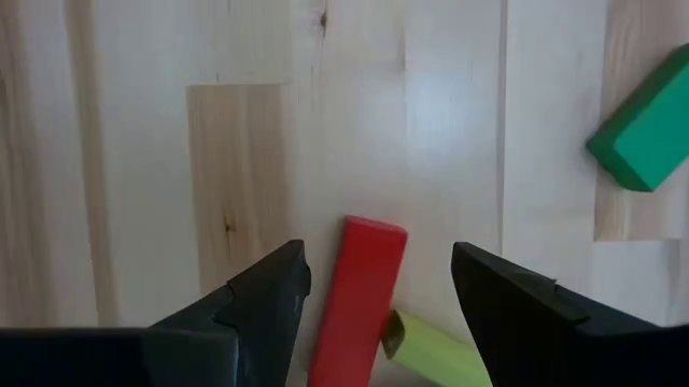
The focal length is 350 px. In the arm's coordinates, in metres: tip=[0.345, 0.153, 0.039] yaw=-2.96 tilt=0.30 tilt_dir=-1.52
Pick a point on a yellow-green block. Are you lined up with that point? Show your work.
Yellow-green block: at (436, 349)
Going straight down, the gripper lands at: (375, 237)
Error right in the image: about 0.023 m
Error up in the image: about -0.043 m
Image right, in the arm's axes = (cos(yaw), sin(yaw)) = (cos(-2.96), sin(-2.96)) = (-0.984, -0.181)
Image up, in the arm's axes = (-sin(yaw), cos(yaw)) = (0.181, -0.984)
Move = error right * image right + error up * image up = 0.023 * (-0.984, -0.181) + (-0.043) * (0.181, -0.984) = (-0.030, 0.038) m
Goal = tip + move = (0.345, 0.153) + (-0.030, 0.038) = (0.315, 0.191) m
Length of the move = sqrt((-0.030)^2 + 0.038^2) = 0.048 m
Lined up (within 0.02 m)? 0.048 >= 0.02, so no
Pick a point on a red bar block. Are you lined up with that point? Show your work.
Red bar block: at (361, 301)
Going straight down, the gripper lands at: (375, 237)
Error right in the image: about -0.006 m
Error up in the image: about -0.026 m
Image right, in the arm's axes = (cos(yaw), sin(yaw)) = (cos(-2.96), sin(-2.96)) = (-0.984, -0.181)
Image up, in the arm's axes = (-sin(yaw), cos(yaw)) = (0.181, -0.984)
Move = error right * image right + error up * image up = -0.006 * (-0.984, -0.181) + (-0.026) * (0.181, -0.984) = (0.001, 0.027) m
Goal = tip + move = (0.345, 0.153) + (0.001, 0.027) = (0.346, 0.180) m
Length of the move = sqrt(0.001^2 + 0.027^2) = 0.027 m
Lined up (within 0.02 m)? 0.027 >= 0.02, so no
